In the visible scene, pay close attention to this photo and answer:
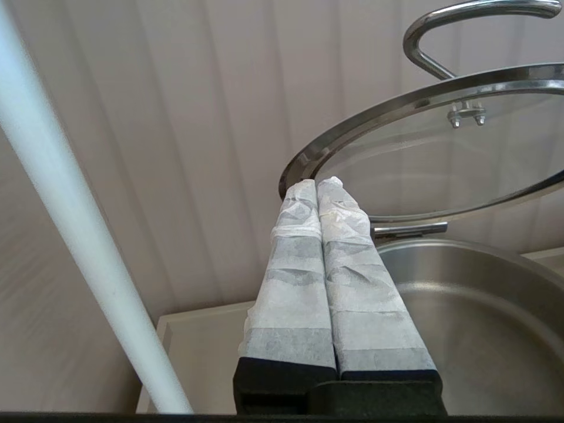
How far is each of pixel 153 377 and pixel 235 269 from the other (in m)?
0.25

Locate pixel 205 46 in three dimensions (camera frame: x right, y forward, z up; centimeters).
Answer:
(-8.7, 43.5, 18.8)

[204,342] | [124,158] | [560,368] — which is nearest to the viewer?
[560,368]

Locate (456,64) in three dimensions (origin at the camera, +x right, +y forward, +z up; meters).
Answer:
(0.214, 0.467, 0.180)

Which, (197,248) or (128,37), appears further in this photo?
(197,248)

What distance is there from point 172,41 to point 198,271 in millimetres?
330

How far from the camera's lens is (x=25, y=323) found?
1.278 ft

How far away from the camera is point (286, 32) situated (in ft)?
1.42

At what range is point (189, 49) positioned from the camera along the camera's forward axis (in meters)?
0.43

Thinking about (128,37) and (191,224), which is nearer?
(128,37)

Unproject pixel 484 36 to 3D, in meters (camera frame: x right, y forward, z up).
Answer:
(0.241, 0.452, 0.209)

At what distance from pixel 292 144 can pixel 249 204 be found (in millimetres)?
105

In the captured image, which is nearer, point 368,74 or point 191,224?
point 368,74

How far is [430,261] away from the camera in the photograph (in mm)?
518

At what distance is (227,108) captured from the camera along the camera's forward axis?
47.2 centimetres

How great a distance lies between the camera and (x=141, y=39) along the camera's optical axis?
0.43 meters

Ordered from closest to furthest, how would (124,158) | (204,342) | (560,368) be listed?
1. (560,368)
2. (124,158)
3. (204,342)

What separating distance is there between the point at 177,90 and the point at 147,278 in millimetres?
299

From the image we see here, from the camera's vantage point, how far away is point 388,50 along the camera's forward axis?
1.481 feet

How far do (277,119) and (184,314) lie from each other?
0.34 m

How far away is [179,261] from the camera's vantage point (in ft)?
1.91

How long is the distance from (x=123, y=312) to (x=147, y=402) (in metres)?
0.24

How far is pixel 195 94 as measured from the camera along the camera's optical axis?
46.1 cm
